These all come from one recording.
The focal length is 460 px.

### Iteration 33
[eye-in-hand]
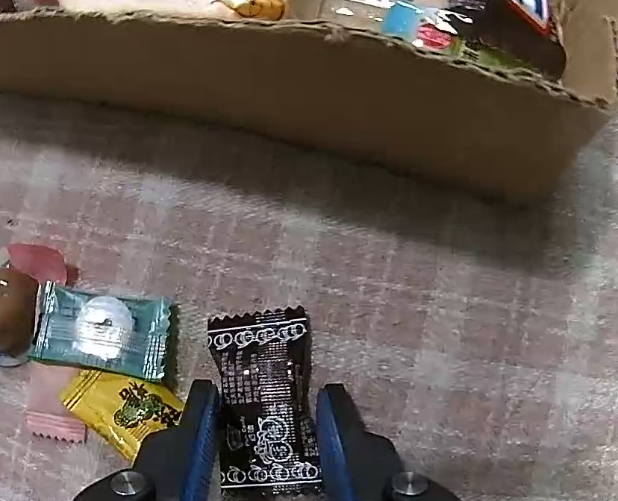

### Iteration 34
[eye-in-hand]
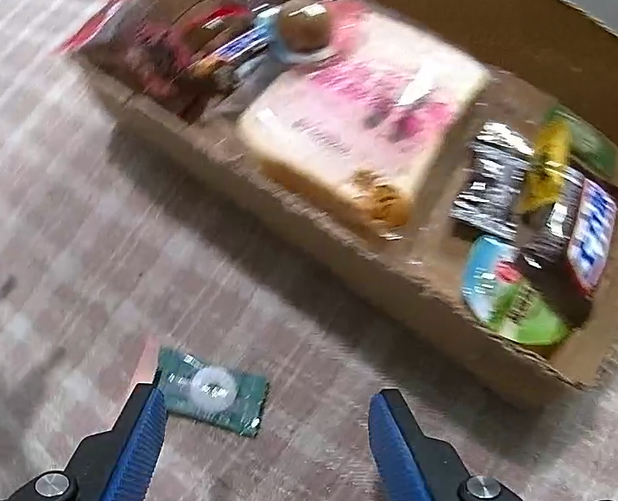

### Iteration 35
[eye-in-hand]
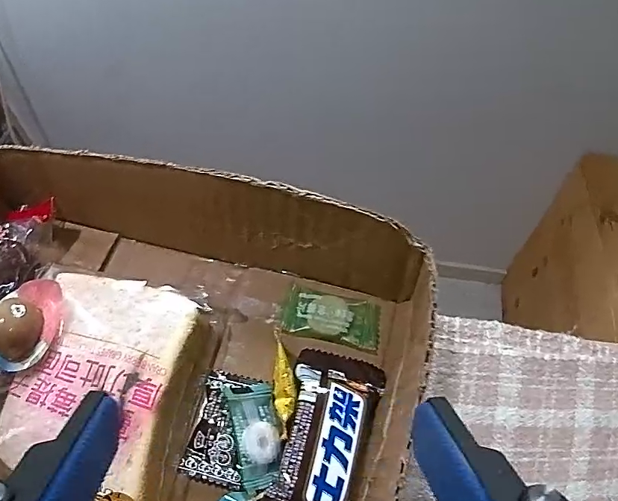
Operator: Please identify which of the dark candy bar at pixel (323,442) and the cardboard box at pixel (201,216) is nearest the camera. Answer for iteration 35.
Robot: the dark candy bar
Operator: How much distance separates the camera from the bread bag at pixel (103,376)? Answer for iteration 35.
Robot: 0.176 m
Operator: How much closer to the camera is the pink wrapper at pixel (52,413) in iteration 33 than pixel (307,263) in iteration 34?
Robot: 0.077 m
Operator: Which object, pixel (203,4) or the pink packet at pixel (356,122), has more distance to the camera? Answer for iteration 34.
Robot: pixel (203,4)
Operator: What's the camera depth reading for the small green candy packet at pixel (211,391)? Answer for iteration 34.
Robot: 0.172 m
